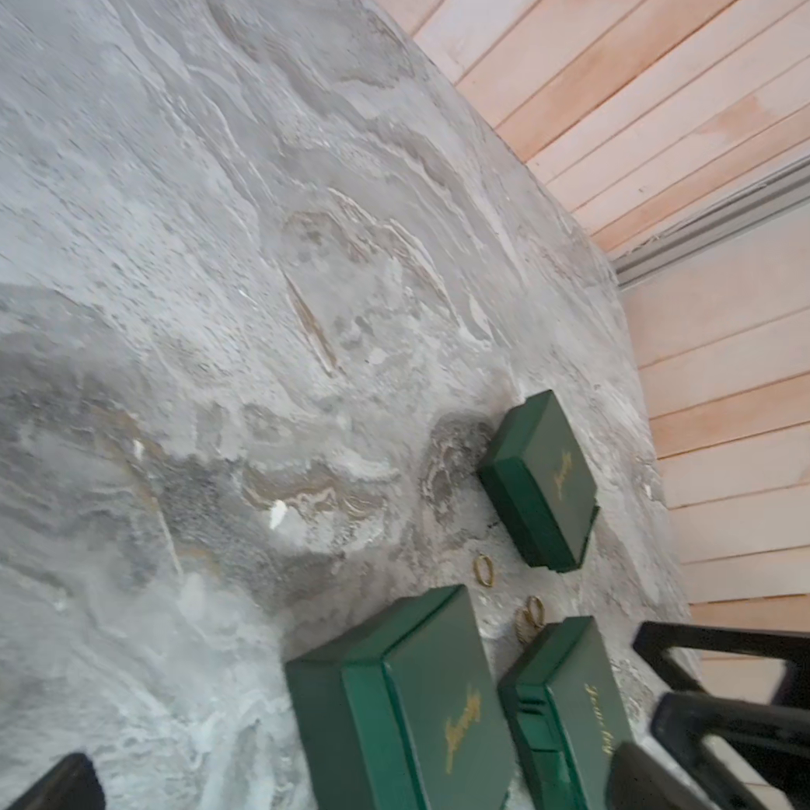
> if the hand moves 3.1 centimeters straight ahead, does it still fall short of the green box at (404, 734)
Return a boolean.
True
> Give the horizontal offset in the image from the fingertips to the green box at (404, 734). Use centimeters. Roughly is fine.
2 centimeters right.
